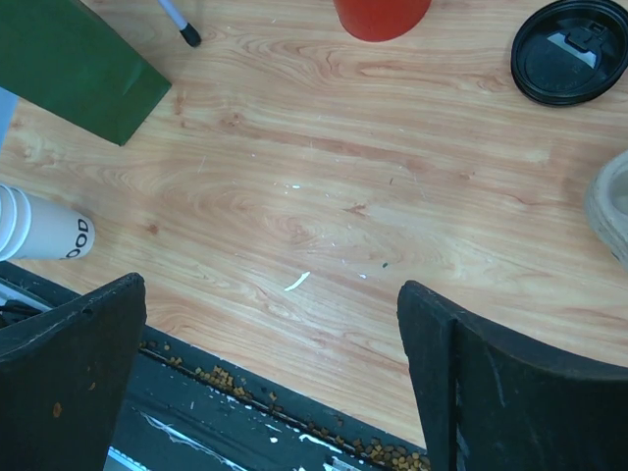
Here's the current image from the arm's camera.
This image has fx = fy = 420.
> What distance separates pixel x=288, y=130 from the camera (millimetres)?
Approx. 492 millimetres.
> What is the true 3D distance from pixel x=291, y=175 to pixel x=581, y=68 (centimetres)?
Approx. 29 centimetres.
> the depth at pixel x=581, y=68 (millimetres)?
Approx. 384 millimetres.
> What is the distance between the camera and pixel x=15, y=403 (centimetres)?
Approx. 8 centimetres.
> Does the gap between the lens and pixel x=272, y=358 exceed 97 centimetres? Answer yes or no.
No.
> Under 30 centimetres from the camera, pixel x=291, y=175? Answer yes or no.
No.
